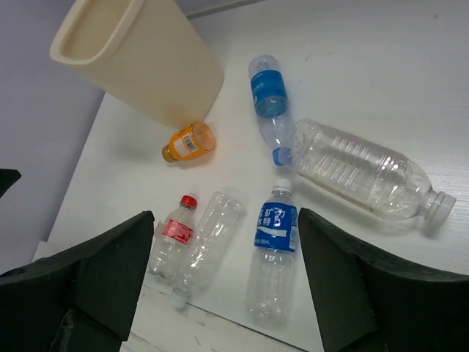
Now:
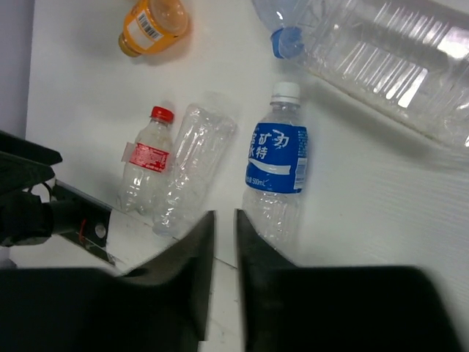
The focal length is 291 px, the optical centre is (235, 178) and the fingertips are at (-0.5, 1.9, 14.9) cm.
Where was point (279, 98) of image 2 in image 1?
[278, 188]
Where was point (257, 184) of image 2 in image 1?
[264, 243]
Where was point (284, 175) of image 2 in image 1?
[283, 237]
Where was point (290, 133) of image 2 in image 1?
[286, 209]
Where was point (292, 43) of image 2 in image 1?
[286, 156]
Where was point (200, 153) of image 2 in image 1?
[220, 226]
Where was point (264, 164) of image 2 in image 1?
[269, 229]
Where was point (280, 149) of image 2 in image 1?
[279, 219]
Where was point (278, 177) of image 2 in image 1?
[278, 238]
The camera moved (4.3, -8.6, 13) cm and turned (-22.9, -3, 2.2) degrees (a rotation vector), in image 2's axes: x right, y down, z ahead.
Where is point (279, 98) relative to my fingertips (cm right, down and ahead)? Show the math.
Match in image 1: (278, 188)
Lens distortion: small
Corrected for the turn = (278, 188) rotated by (22.9, 3, -2.2) degrees = (296, 64)
Disparity in y = 64 - 98 = -34 px
Pixels from centre = 64 - 178 = -114 px
Depth = (focal length · move down - pixels from centre · move ahead) / disparity = (291 · (-8.6) - (-114) · 13) / (-34) = (-2502.6 - (-1482)) / (-34) = -1020.6 / (-34) = 30.0 cm
Right of the camera = (x - centre x) · depth / focal length = (279 - 235) · 30.0 / 291 = 4.5 cm
Down from the camera = (y - centre y) · depth / focal length = (98 - 178) · 30.0 / 291 = -8.2 cm
From the fingertips = (right, down, depth) - fingertips = (4.5, -8.2, 30.0) - (-0.5, 1.9, 14.9) = (5.0, -10.1, 15.1) cm
If I closed now, would that point be between the fingertips? no
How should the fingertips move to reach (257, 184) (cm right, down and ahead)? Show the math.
Match in image 1: (264, 243)
Lens distortion: small
Corrected for the turn = (264, 243) rotated by (22.9, 3, -2.2) degrees = (280, 124)
Disparity in y = 124 - 184 = -60 px
Pixels from centre = 124 - 178 = -54 px
Depth = (focal length · move down - pixels from centre · move ahead) / disparity = (291 · (-8.6) - (-54) · 13) / (-60) = (-2502.6 - (-702)) / (-60) = -1800.6 / (-60) = 30.0 cm
Right of the camera = (x - centre x) · depth / focal length = (257 - 235) · 30.0 / 291 = 2.3 cm
Down from the camera = (y - centre y) · depth / focal length = (184 - 178) · 30.0 / 291 = 0.6 cm
From the fingertips = (right, down, depth) - fingertips = (2.3, 0.6, 30.0) - (-0.5, 1.9, 14.9) = (2.8, -1.3, 15.1) cm
If I closed now, would that point be between the fingertips? no
